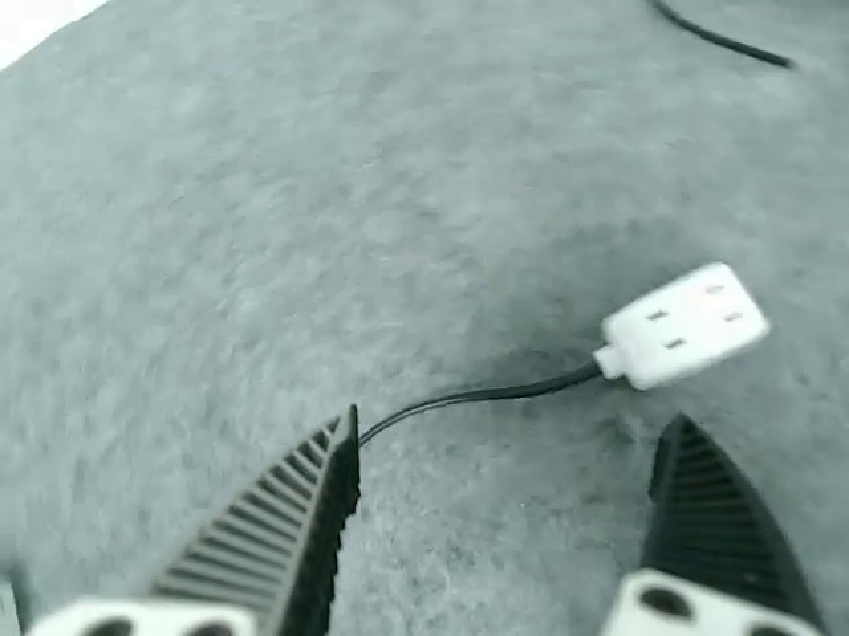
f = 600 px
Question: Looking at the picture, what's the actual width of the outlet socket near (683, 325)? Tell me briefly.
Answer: To grasp the outlet socket near (683, 325), the gripper must open about 33 mm.

